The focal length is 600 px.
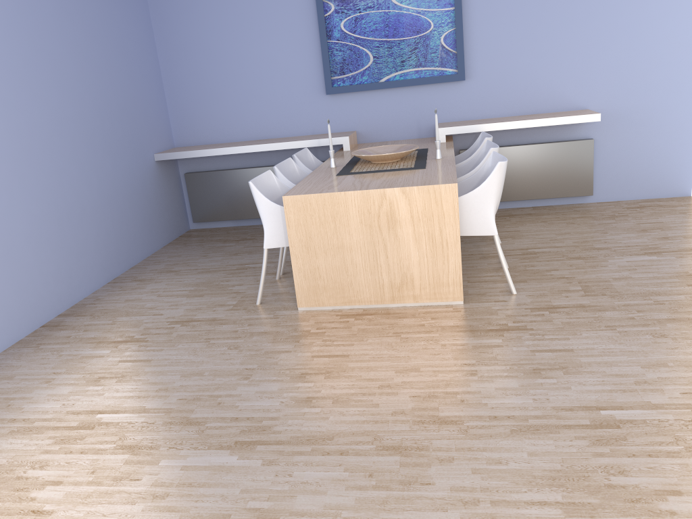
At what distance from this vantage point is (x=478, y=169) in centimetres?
400

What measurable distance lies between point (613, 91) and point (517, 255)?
2014 mm

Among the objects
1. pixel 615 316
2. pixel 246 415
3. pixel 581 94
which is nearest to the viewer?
pixel 246 415

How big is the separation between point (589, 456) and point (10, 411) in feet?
8.36

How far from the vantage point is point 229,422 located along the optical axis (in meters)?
2.55

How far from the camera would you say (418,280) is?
138 inches

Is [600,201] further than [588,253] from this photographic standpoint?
Yes

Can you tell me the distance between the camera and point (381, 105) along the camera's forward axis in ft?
18.1

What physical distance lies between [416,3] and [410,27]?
200 mm

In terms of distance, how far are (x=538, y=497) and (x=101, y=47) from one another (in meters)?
4.54

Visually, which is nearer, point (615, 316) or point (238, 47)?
point (615, 316)

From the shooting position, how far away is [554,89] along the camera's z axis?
5242mm

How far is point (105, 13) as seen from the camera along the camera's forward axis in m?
4.84

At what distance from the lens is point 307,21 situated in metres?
5.39

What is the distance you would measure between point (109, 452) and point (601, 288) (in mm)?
2760

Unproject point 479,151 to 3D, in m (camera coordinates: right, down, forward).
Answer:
(1.01, -0.82, 4.54)

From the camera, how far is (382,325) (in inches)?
132

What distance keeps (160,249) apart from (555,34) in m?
3.97

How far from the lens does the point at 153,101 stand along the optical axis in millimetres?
5565

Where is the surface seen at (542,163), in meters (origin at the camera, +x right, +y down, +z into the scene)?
(1.77, -0.86, 5.38)

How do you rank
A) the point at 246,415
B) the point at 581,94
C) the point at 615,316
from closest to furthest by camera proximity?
the point at 246,415 < the point at 615,316 < the point at 581,94

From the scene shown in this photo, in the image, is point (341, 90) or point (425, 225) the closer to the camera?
point (425, 225)

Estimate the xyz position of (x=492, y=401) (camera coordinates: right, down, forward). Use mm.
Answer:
(609, 587, 2485)
